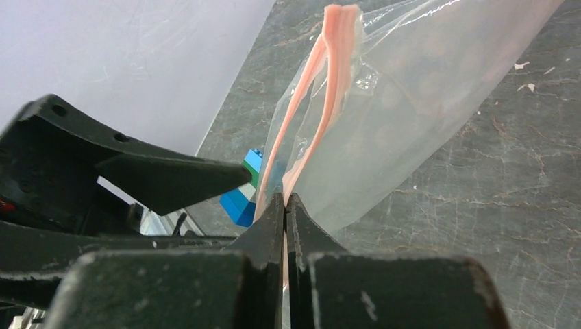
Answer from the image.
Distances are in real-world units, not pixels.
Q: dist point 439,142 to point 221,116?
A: 443 millimetres
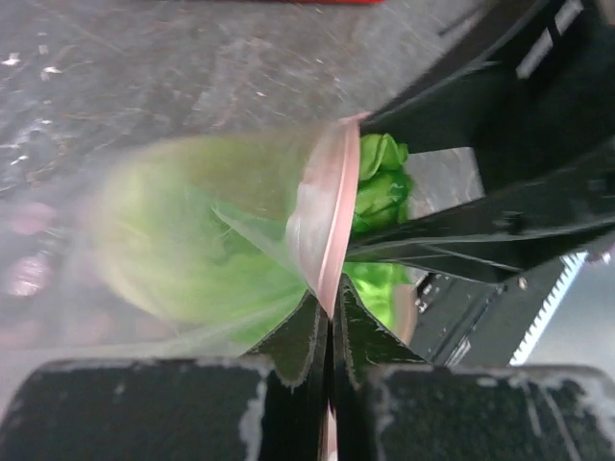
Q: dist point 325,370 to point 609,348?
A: 498 millimetres
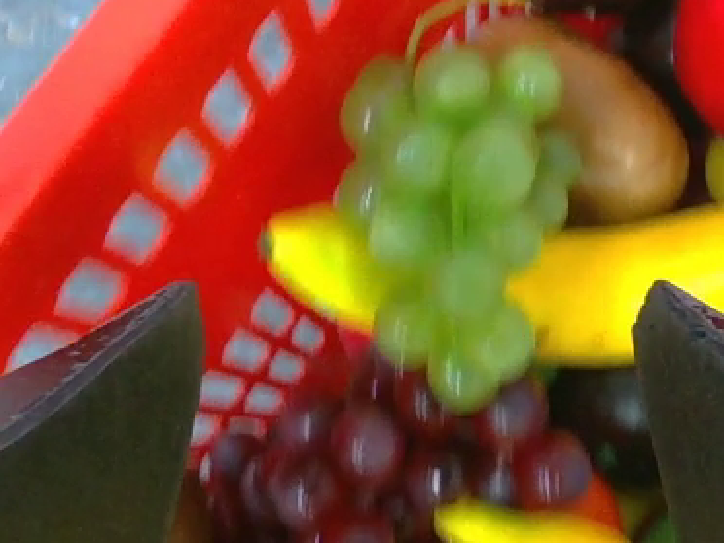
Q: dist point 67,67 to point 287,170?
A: 77 millimetres
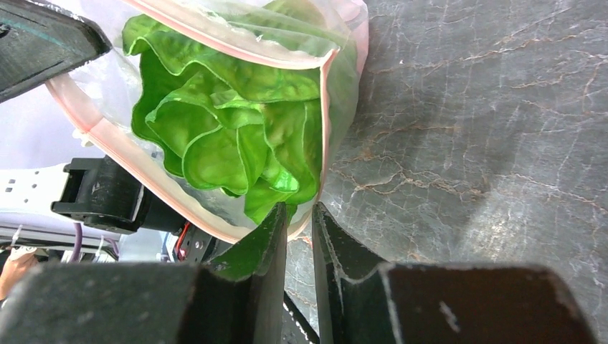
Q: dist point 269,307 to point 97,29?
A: 148 millimetres
